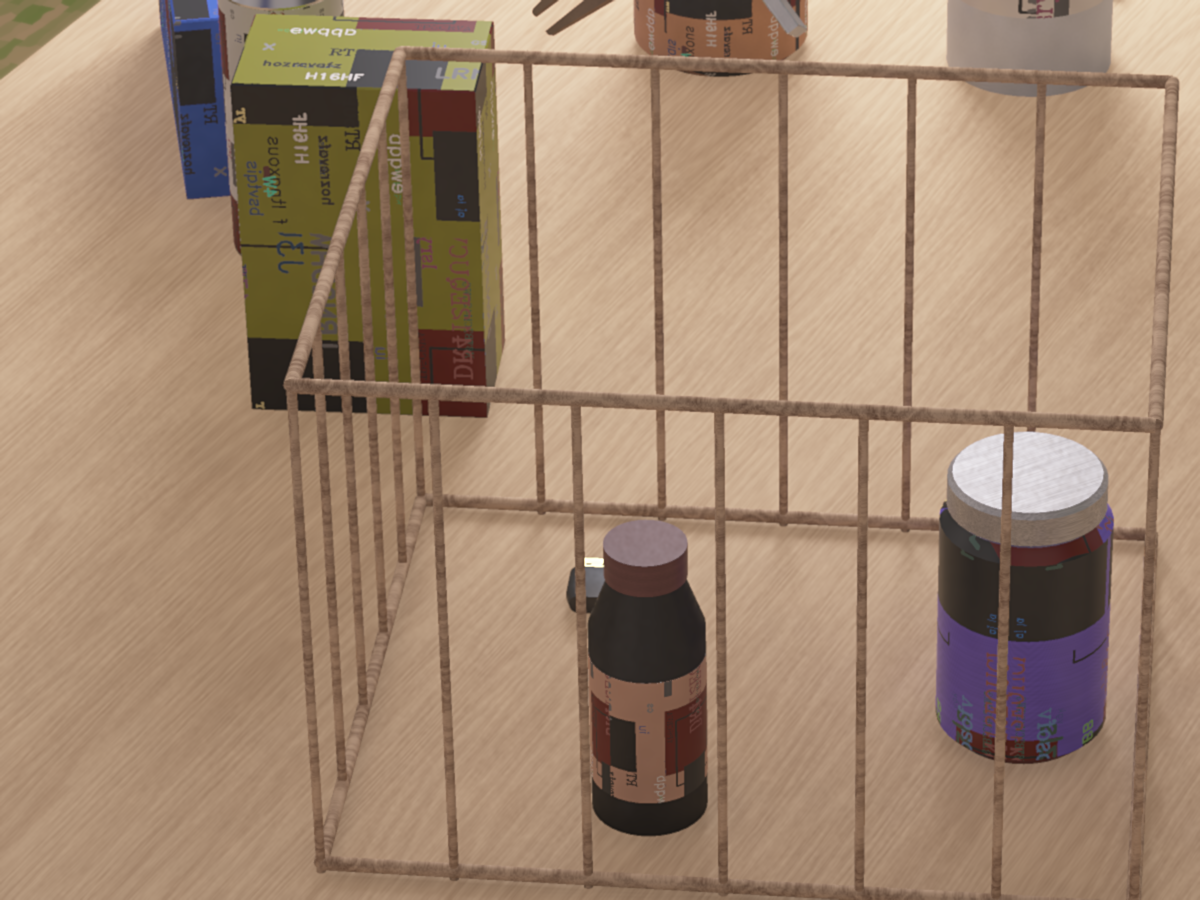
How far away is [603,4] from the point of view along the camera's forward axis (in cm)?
203.5

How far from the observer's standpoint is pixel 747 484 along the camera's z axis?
200.7 centimetres

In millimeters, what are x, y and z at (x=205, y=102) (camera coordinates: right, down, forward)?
(-172, -152, 2188)

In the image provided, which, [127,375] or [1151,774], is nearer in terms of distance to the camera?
[1151,774]

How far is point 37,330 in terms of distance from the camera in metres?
2.120

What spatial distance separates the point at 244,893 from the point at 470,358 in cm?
32.8

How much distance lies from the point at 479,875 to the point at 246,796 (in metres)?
0.103

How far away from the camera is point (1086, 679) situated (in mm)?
1824

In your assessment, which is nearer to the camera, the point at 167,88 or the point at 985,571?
the point at 985,571

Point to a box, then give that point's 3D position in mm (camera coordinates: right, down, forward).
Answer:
(304, 181), at (-118, -107, 2001)

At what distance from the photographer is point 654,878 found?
69.98 inches

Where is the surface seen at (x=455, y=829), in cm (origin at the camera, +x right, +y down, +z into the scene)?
(-5.1, 13.5, 177.6)

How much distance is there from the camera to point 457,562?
196.3 centimetres

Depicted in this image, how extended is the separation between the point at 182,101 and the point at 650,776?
516 millimetres

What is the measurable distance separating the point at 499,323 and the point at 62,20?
72.07 inches

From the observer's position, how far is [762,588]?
1.943 m

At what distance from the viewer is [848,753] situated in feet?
6.067

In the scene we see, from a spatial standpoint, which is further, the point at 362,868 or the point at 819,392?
the point at 819,392
